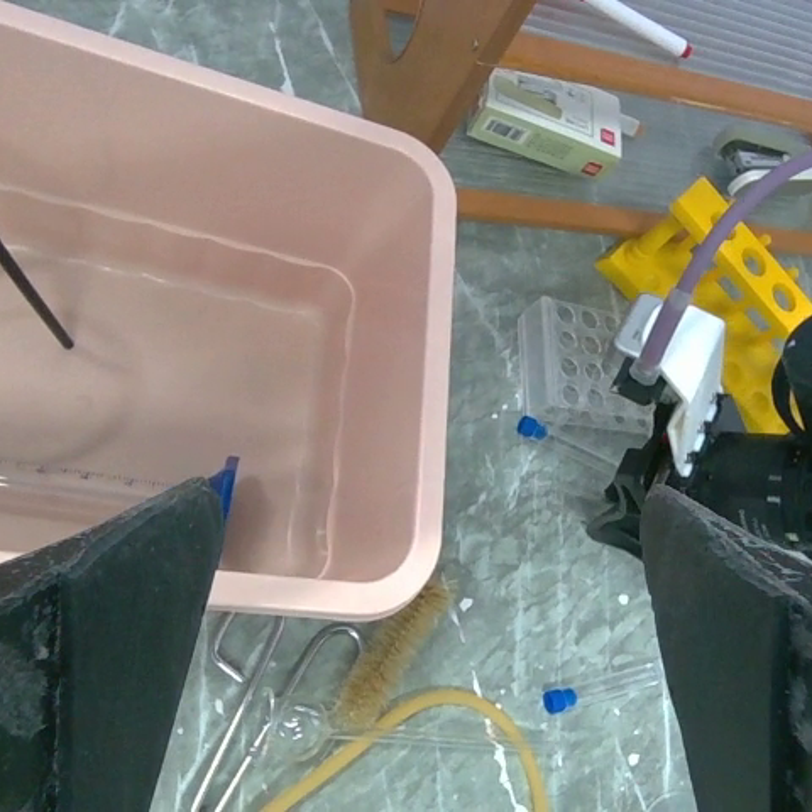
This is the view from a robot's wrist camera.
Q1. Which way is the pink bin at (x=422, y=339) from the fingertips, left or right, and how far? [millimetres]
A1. 10 mm left

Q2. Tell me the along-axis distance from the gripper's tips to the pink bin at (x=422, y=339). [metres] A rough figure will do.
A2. 0.14 m

